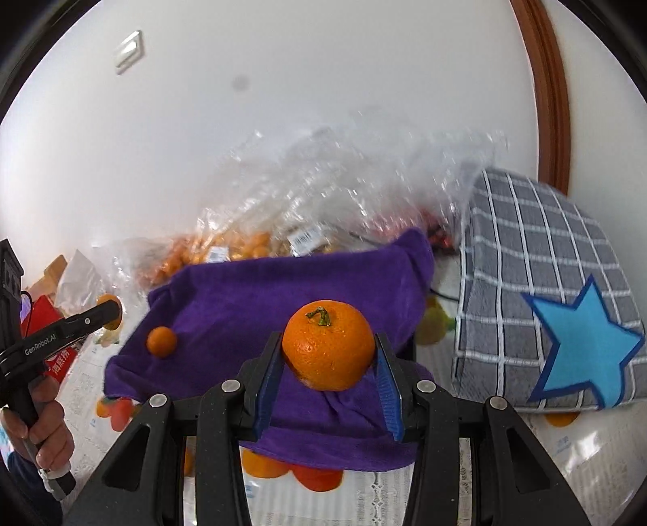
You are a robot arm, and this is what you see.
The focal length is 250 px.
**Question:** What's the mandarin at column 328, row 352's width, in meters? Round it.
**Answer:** 0.04 m

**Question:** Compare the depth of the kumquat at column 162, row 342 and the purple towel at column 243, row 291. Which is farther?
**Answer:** the purple towel

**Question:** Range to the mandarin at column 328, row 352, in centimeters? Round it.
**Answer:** 10 cm

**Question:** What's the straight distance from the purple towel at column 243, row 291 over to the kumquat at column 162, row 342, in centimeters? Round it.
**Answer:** 13 cm

